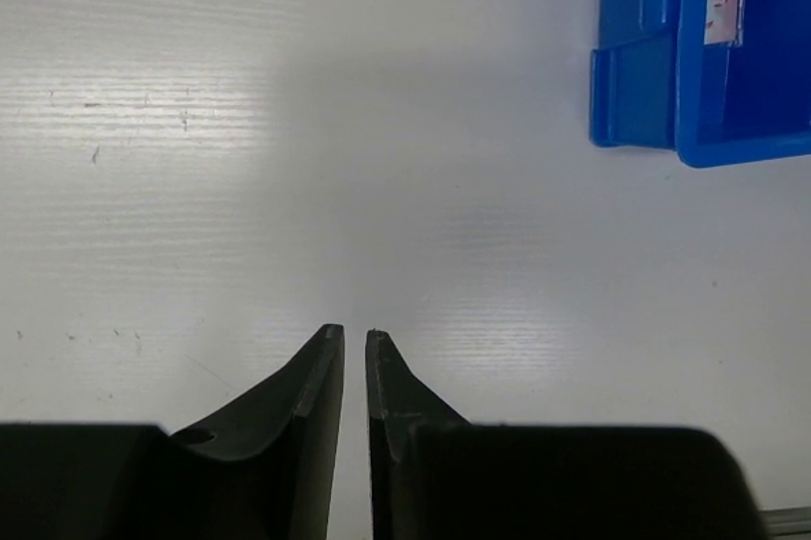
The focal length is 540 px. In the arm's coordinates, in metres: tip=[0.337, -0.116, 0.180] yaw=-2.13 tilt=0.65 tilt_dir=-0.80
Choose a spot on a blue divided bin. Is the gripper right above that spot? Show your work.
Blue divided bin: pixel (721, 103)
Going straight down, the gripper lands at: (312, 235)
Gap right in the picture ≈ 0.245 m
Gap up in the picture ≈ 0.078 m
Picture right, in the arm's axes = (cos(yaw), sin(yaw)) = (cos(-2.13), sin(-2.13)) = (-0.531, -0.848)
Picture up, in the arm's axes = (-sin(yaw), cos(yaw)) = (0.848, -0.531)
Move = gap right × picture right + gap up × picture up = 0.245 × (-0.531, -0.848) + 0.078 × (0.848, -0.531) = (-0.064, -0.249) m
New position = tip + move = (0.337, -0.116) + (-0.064, -0.249) = (0.273, -0.365) m
Length of the move = √((-0.064)² + (-0.249)²) = 0.257 m
Lined up (within 0.02 m)? 0.257 ≥ 0.02, so no
